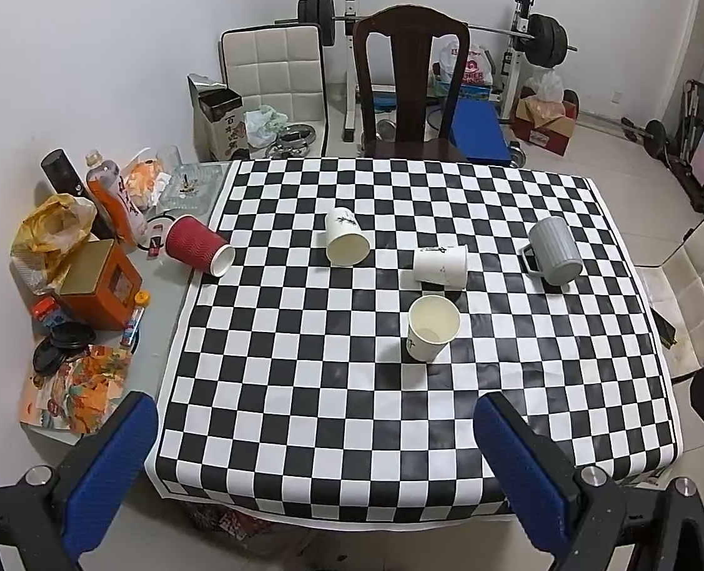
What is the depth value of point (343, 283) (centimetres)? About 63 centimetres.
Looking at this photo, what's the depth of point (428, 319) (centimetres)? About 50 centimetres.
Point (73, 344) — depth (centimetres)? About 51 centimetres.
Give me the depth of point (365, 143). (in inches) About 55 inches.
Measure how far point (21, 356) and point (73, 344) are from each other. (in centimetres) About 13 centimetres.
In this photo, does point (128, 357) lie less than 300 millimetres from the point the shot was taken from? No.
